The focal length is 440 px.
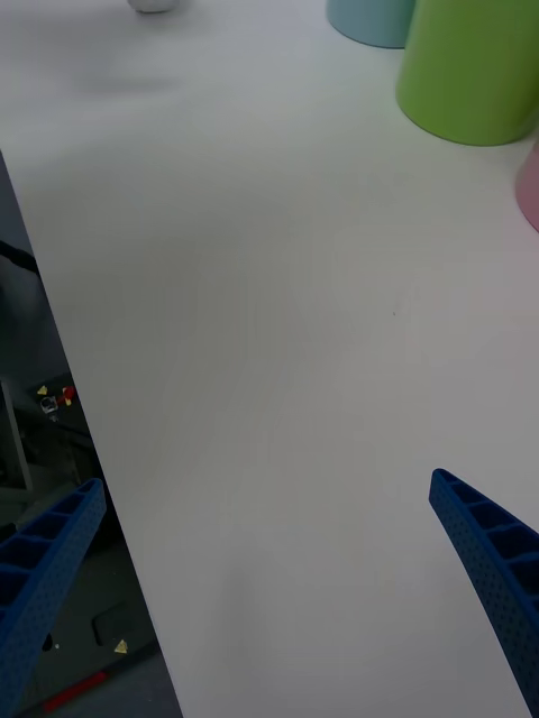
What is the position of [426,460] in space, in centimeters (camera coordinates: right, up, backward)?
(10.5, -6.4, -28.6)

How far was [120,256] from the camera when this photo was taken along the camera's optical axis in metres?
0.365

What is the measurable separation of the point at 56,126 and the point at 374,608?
50.3cm

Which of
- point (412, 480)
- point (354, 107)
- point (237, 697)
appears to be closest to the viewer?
point (237, 697)

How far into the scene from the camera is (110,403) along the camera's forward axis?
0.307m

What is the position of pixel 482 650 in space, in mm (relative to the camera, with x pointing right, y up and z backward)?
(119, -158, -239)

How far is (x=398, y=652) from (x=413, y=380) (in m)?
0.166

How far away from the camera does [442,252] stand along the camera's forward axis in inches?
14.41

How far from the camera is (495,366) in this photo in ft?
1.044

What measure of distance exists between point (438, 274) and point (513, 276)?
0.204 ft

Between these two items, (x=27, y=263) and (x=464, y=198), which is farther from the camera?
(x=27, y=263)

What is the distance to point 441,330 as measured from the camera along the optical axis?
0.331 meters

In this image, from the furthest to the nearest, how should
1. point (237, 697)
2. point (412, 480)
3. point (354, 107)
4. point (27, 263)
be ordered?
point (27, 263) > point (354, 107) > point (412, 480) > point (237, 697)

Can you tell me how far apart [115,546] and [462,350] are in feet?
2.855

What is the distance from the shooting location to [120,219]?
0.383m

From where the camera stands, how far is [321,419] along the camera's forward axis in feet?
0.979

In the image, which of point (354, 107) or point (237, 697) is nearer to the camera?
point (237, 697)

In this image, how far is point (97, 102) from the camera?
1.498 ft

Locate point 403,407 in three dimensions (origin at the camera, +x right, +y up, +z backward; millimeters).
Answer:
(95, -31, -303)

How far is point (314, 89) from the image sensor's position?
47.1 cm

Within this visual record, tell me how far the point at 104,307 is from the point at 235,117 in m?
0.252

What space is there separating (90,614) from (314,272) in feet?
2.887
